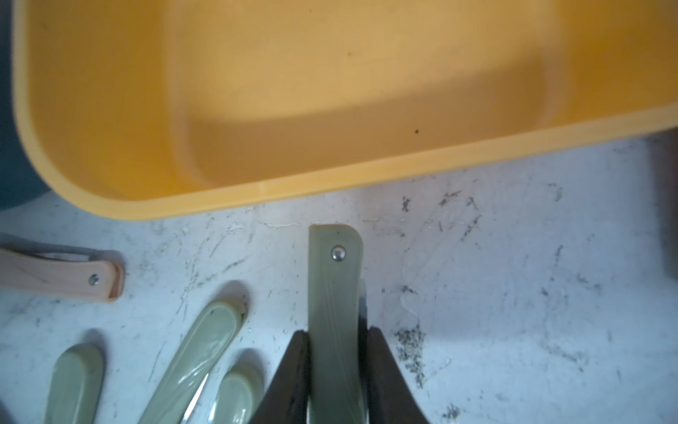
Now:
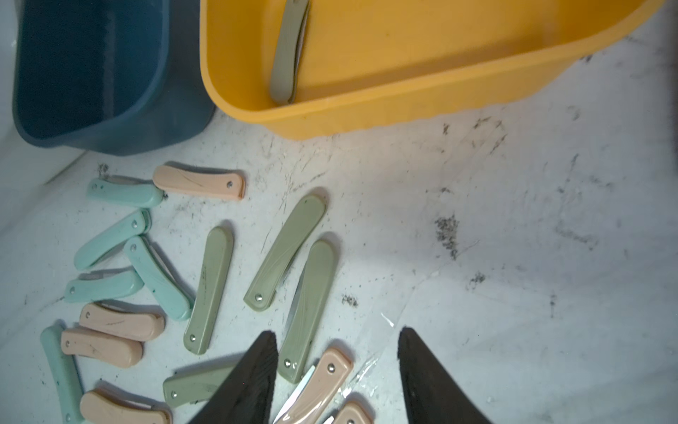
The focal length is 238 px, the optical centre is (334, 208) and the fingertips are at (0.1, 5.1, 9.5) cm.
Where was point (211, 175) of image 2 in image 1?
[63, 263]
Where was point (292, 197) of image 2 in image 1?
[196, 295]
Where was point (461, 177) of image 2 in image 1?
[427, 272]
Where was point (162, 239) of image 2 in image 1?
out of view
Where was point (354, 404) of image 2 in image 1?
out of view
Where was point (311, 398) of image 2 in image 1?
out of view
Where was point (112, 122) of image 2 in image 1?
out of view
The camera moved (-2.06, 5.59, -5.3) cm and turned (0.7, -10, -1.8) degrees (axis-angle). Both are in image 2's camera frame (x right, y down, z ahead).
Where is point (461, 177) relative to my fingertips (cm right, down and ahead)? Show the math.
Same point in image 1: (427, 272)
Lens distortion: small
With the camera's turn undone = (427, 272) rotated by (-0.7, 10, 1.8) degrees = (477, 285)
Shift in y = 285 - 177 = 108 px
Pixels from centre = 285 - 208 = 77 px
Depth = (focal length * move down - pixels from centre * move ahead) / shift = (238 * 5.59 - 77 * (-5.3)) / 108 = (1330.42 - (-408.1)) / 108 = 1738.52 / 108 = 16.1 cm
Right of the camera ~ 8.6 cm
Down from the camera ~ -1.9 cm
From the fingertips = (right, down, depth) - fingertips = (8.6, -1.9, 16.1) - (0.1, 5.1, 9.5) = (8.5, -7.0, 6.6) cm
Between the fingers? no
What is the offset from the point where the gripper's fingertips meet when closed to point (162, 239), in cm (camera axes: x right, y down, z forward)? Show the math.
Same point in image 1: out of view, so can't triangulate
Depth by eye ~ 23.5 cm
Right of the camera ~ -17.1 cm
Down from the camera ~ 2.8 cm
From the fingertips = (right, down, depth) - fingertips = (-17.1, 2.8, 23.5) - (0.1, 5.1, 9.5) = (-17.2, -2.3, 14.0) cm
Between the fingers? no
